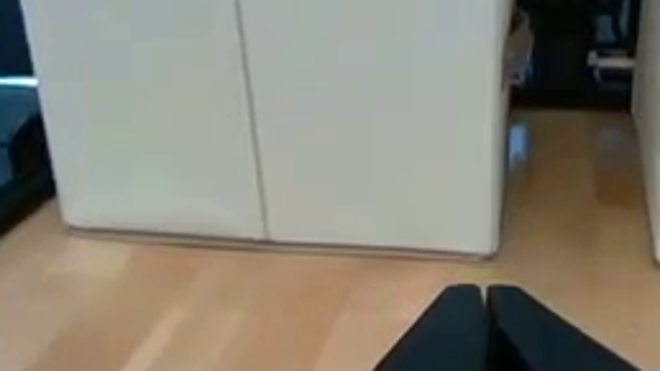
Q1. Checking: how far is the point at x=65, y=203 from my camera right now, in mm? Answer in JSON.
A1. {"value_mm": 545}

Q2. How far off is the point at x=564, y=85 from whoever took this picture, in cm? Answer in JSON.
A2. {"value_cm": 73.2}

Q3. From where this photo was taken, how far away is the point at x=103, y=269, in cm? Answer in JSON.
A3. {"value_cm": 50.4}

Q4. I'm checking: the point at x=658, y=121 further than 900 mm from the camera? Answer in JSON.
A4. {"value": false}

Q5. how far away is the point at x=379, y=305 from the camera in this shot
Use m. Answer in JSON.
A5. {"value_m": 0.449}

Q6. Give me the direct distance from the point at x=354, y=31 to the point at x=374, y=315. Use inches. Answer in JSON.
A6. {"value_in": 6.0}

